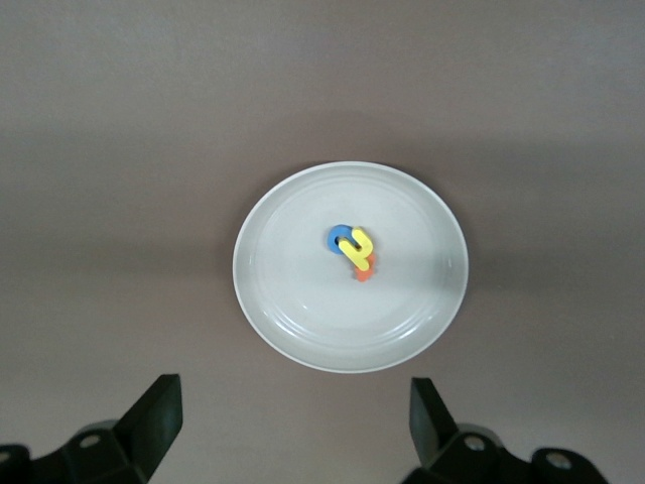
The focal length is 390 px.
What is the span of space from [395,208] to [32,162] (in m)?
0.314

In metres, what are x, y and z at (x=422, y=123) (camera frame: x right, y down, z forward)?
(0.077, -0.094, 0.306)

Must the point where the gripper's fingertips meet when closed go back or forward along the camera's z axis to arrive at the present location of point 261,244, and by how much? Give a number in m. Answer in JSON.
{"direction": "forward", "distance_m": 0.173}

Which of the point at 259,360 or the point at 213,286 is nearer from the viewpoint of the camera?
the point at 213,286

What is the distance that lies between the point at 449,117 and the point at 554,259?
15.8 cm

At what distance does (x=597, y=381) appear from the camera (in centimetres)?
38.4

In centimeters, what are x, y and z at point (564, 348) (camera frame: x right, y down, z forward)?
(23.1, 10.1, 37.3)

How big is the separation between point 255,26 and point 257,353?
29.2 centimetres

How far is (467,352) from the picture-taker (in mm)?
380

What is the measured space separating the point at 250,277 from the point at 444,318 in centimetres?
17.6

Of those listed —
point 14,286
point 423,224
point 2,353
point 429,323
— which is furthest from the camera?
point 2,353

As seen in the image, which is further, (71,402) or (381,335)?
(71,402)

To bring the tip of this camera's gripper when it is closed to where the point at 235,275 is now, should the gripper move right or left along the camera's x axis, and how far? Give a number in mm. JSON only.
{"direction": "left", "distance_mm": 65}

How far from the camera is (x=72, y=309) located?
38.6 cm

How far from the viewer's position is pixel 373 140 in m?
0.313

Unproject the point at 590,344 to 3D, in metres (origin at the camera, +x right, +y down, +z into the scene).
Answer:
(0.253, 0.096, 0.369)

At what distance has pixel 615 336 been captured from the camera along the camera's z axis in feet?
1.198

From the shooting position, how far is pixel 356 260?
0.333 metres

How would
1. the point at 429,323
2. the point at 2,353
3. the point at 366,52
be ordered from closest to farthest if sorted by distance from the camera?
the point at 366,52
the point at 429,323
the point at 2,353

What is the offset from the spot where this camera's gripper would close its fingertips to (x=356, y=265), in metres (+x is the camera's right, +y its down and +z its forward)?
(0.038, -0.041, 0.172)

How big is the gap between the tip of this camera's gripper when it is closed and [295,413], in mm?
285

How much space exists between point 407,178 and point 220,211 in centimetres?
16.2

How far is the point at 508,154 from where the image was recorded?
311mm

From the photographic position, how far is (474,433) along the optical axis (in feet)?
0.352

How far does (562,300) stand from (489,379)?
105mm

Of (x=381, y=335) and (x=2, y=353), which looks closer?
(x=381, y=335)

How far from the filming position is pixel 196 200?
33.9 cm
